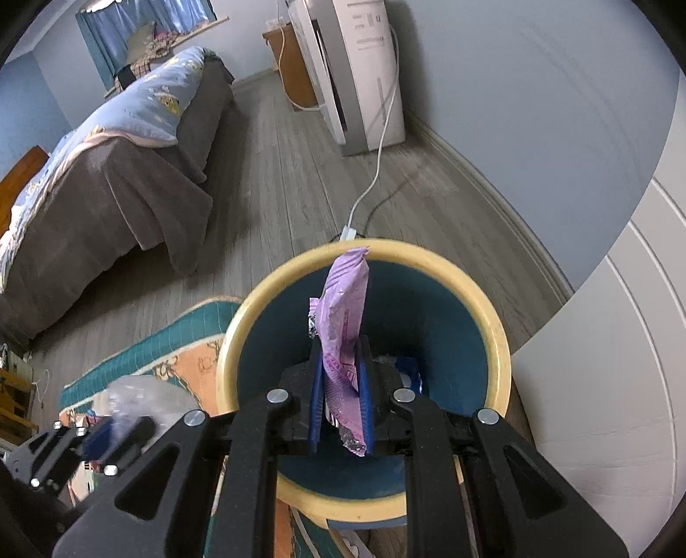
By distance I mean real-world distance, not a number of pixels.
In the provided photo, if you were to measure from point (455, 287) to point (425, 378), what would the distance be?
216 mm

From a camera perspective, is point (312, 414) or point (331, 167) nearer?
point (312, 414)

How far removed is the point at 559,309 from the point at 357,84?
76.6cm

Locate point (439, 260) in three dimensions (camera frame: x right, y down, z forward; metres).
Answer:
(0.091, -0.017, 0.243)

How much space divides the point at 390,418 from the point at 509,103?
0.544 meters

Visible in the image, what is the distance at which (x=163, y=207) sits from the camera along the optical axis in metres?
0.575

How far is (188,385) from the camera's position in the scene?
9.95 inches

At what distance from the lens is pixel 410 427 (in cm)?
6.6

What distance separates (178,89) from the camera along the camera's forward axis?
2.245ft

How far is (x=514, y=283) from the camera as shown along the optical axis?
1.564 ft

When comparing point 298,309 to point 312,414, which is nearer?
point 312,414

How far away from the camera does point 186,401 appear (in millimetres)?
140

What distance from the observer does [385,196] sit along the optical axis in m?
0.691

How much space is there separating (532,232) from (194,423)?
0.597 metres

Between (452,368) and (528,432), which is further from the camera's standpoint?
(528,432)

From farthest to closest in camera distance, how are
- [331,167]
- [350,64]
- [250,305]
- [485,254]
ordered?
1. [331,167]
2. [350,64]
3. [485,254]
4. [250,305]

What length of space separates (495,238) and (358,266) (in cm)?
57.7

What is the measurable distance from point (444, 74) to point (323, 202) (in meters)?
0.488

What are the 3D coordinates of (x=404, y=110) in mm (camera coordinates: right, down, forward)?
(217, -592, 796)

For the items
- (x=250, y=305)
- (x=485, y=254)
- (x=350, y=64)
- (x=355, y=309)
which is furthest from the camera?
(x=350, y=64)

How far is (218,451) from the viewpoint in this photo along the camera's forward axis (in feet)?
0.197

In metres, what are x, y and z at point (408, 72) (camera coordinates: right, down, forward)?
(0.208, -0.652, 0.649)

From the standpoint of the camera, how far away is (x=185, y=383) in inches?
10.00
